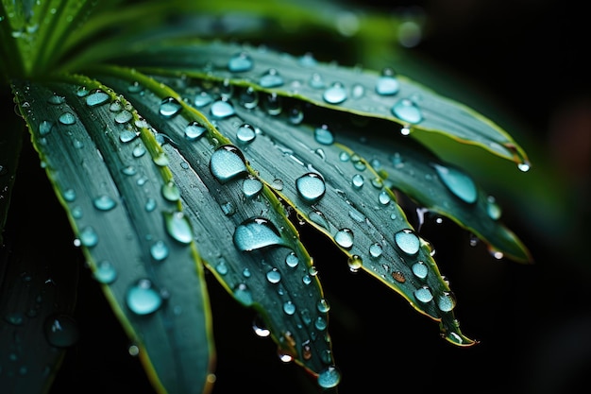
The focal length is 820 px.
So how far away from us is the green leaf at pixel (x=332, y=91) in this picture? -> Roughly 155 millimetres
